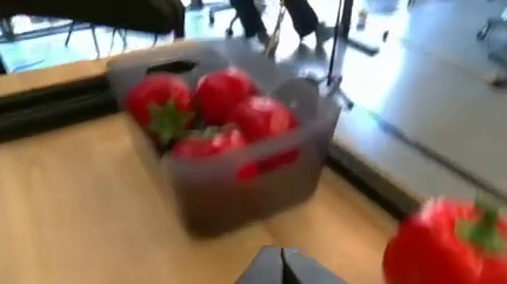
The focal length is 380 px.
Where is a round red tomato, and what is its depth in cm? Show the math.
Position in the image: (225, 88)
Edge pixels: (200, 112), (243, 72)
Size in pixels = √((243 − 200)² + (112 − 72)²) = 59 px
Actual size ≈ 5.6 cm
Depth = focal length × actual size ÷ size in pixels = 380 × 5.6 ÷ 59 = 36.1 cm
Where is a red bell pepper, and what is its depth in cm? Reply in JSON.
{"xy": [468, 272], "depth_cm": 18.4}
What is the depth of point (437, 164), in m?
1.807
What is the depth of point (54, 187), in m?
0.350
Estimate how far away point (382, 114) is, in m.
2.188
